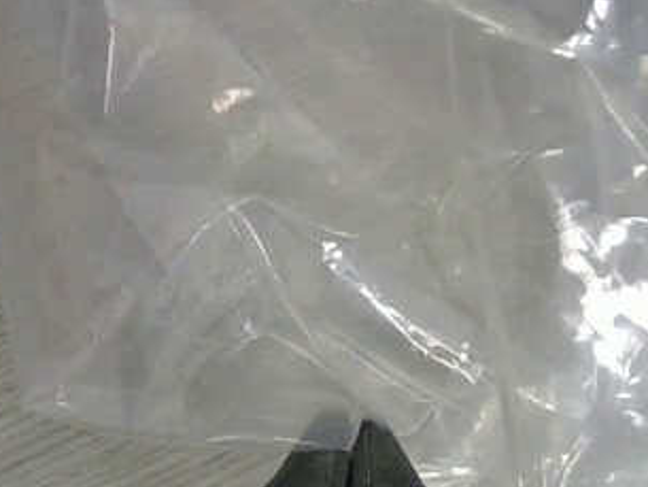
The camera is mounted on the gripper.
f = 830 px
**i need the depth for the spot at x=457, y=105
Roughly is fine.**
21 cm, roughly.

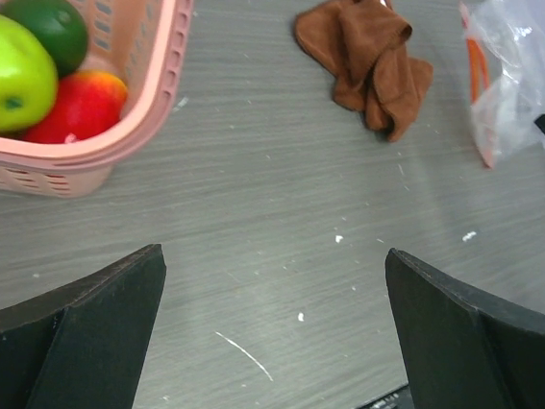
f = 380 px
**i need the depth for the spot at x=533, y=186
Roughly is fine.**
66 cm, roughly.

